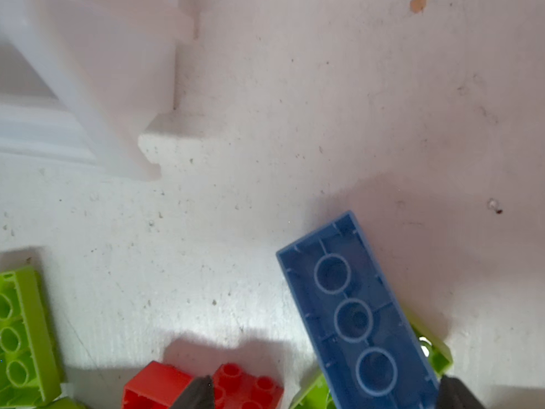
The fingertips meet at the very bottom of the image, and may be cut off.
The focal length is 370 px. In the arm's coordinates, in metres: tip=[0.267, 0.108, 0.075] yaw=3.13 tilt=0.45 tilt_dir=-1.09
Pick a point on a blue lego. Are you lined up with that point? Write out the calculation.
Blue lego: at (379, 374)
Going straight down, the gripper lands at: (338, 335)
Gap right in the image ≈ 0.014 m
Gap up in the image ≈ -0.009 m
Image right, in the arm's axes = (cos(yaw), sin(yaw)) = (cos(3.13), sin(3.13)) = (-1.000, 0.012)
Image up, in the arm's axes = (-sin(yaw), cos(yaw)) = (-0.012, -1.000)
Move = gap right × image right + gap up × image up = 0.014 × (-1.000, 0.012) + (-0.009) × (-0.012, -1.000) = (-0.014, 0.009) m
Goal = tip + move = (0.267, 0.108) + (-0.014, 0.009) = (0.253, 0.117) m
Length of the move = √((-0.014)² + 0.009²) = 0.017 m
Lined up (within 0.02 m)? 0.017 < 0.02, so yes
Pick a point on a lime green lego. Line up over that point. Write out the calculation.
Lime green lego: at (10, 314)
Going straight down, the gripper lands at: (338, 335)
Gap right in the image ≈ -0.166 m
Gap up in the image ≈ -0.015 m (measured parallel to the ground, though from here the point appears above the landing spot)
Image right, in the arm's axes = (cos(yaw), sin(yaw)) = (cos(3.13), sin(3.13)) = (-1.000, 0.012)
Image up, in the arm's axes = (-sin(yaw), cos(yaw)) = (-0.012, -1.000)
Move = gap right × image right + gap up × image up = -0.166 × (-1.000, 0.012) + (-0.015) × (-0.012, -1.000) = (0.166, 0.013) m
Goal = tip + move = (0.267, 0.108) + (0.166, 0.013) = (0.433, 0.121) m
Length of the move = √(0.166² + 0.013²) = 0.167 m
Lined up before moving (within 0.02 m)? 0.167 ≥ 0.02, so no
